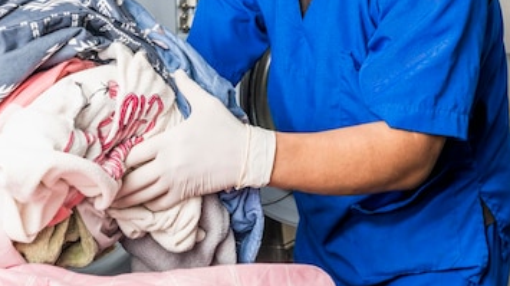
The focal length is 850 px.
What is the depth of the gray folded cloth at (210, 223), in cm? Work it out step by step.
Edges: (121, 242), (233, 231)
Real size ≈ 14.1 cm
Size in the image = √((233 - 121)² + (242 - 231)²) = 113 px
Distance from the camera = focal length · real size / size in the image = 850 · 14.1 / 113 = 106.1 cm
